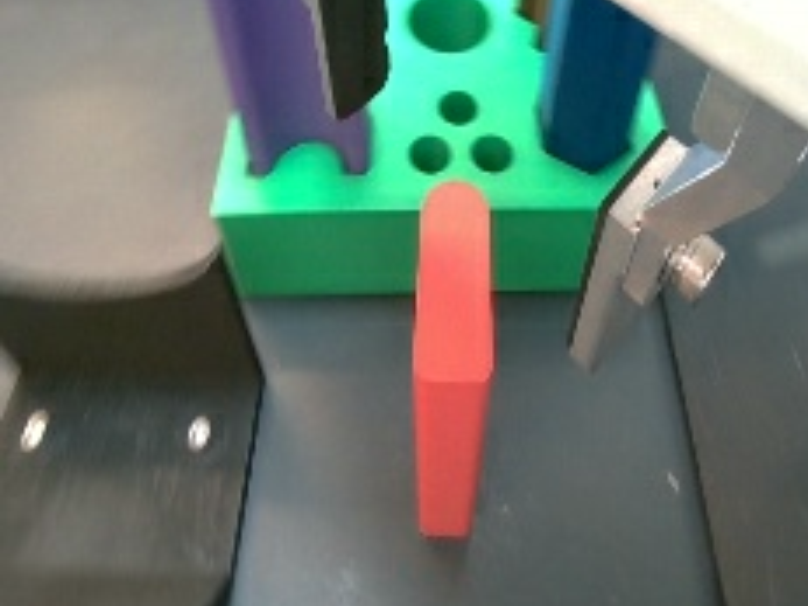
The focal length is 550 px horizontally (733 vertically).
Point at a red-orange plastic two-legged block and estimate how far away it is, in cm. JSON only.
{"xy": [456, 317], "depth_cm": 17.0}
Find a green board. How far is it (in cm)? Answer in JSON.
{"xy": [459, 99], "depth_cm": 30.4}
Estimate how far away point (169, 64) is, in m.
0.388
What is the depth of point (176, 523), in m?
0.233
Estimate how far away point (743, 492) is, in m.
0.229
